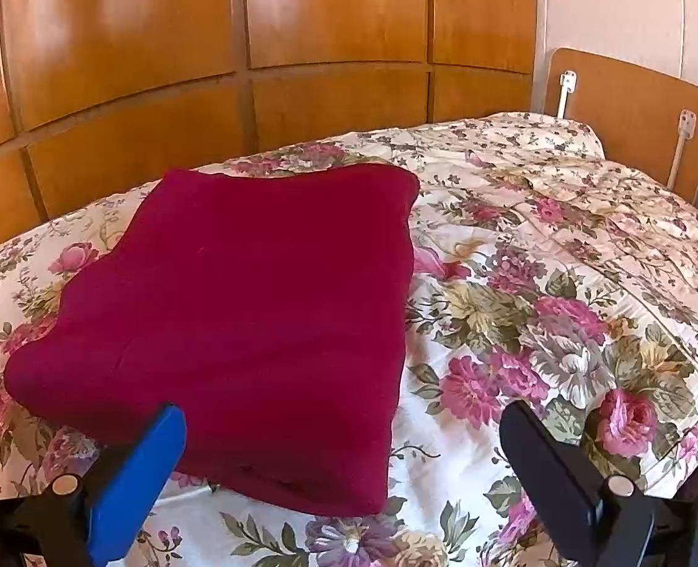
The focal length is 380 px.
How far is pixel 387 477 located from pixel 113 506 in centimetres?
11.5

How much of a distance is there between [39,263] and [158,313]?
1.001 feet

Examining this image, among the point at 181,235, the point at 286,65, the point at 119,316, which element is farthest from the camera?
the point at 286,65

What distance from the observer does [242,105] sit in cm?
57.4

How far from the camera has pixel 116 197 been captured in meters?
0.450

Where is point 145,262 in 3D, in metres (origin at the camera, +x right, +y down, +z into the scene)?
(-0.112, -0.013, 0.191)

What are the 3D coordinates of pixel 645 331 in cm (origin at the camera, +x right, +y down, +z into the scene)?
(23.4, 3.5, 23.3)

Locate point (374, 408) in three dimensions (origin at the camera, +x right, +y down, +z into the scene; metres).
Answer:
(0.011, 0.051, 0.151)

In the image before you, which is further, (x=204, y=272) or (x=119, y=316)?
(x=204, y=272)

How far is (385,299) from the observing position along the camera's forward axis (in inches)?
7.61

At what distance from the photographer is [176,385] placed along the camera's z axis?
138 millimetres

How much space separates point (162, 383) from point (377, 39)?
2.312ft

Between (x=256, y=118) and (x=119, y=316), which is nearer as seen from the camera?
(x=119, y=316)

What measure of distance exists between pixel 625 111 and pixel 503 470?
34.41 inches

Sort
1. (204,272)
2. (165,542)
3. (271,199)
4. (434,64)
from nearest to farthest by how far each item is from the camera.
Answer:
(165,542) < (204,272) < (271,199) < (434,64)

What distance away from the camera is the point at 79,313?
16.0 centimetres

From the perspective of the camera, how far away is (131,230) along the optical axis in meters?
0.217

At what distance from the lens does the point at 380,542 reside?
0.140 m

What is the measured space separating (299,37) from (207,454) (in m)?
0.642

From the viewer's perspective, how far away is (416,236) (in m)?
0.345

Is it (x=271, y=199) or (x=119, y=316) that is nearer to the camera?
(x=119, y=316)

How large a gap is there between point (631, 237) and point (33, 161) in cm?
84.5

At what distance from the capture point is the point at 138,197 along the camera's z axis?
1.446ft
